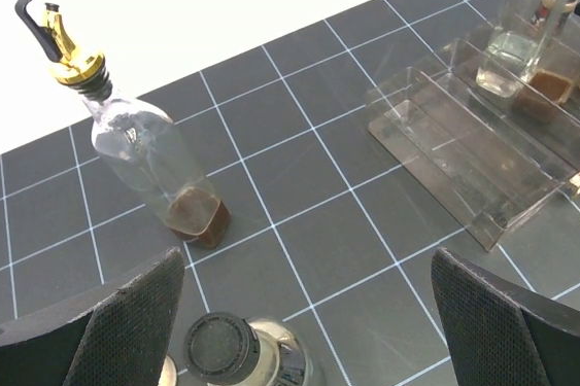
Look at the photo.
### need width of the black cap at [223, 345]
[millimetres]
The black cap at [223, 345] measures 33 millimetres across.

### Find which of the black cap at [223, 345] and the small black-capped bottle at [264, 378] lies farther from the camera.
As for the black cap at [223, 345] and the small black-capped bottle at [264, 378], the farther away is the small black-capped bottle.

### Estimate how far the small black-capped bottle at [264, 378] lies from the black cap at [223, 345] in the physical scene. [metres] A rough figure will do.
A straight line from the black cap at [223, 345] to the small black-capped bottle at [264, 378] would be 0.05 metres long.

